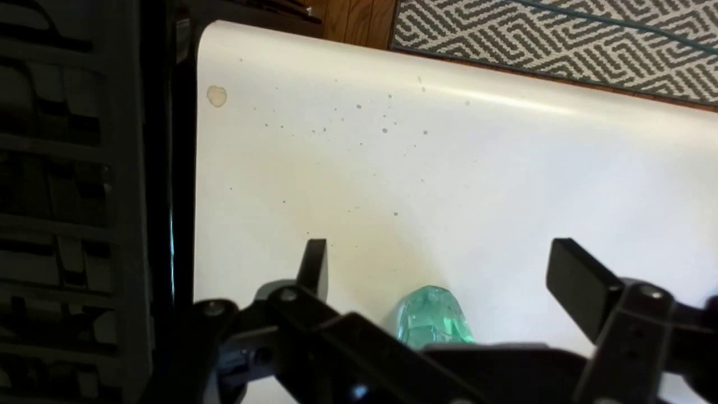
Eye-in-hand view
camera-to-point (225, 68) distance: 25.0 cm
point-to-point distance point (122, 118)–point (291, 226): 12.1 cm
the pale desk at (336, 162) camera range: 26.9 cm
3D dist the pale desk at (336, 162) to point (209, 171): 8.5 cm
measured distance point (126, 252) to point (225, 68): 13.5 cm
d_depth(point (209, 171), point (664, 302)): 16.3 cm
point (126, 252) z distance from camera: 26.8 cm
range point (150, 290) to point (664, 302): 29.5 cm
